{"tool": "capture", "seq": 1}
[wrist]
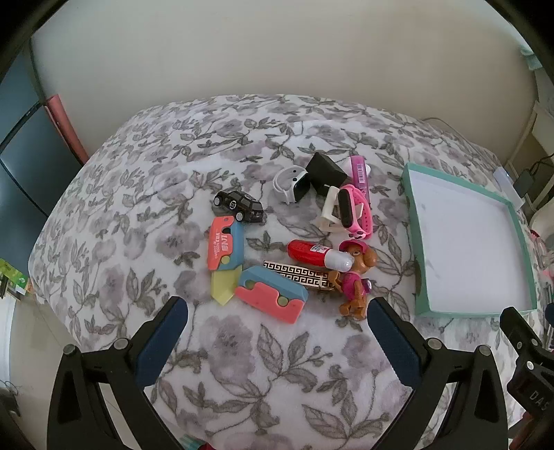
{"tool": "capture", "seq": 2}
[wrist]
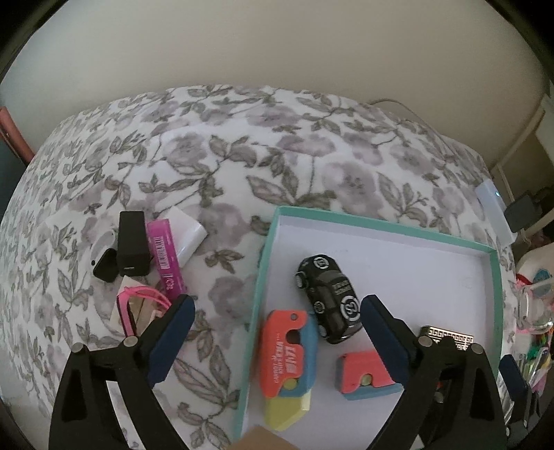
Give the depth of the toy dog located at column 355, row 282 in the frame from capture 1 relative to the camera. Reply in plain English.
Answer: 7.6 in.
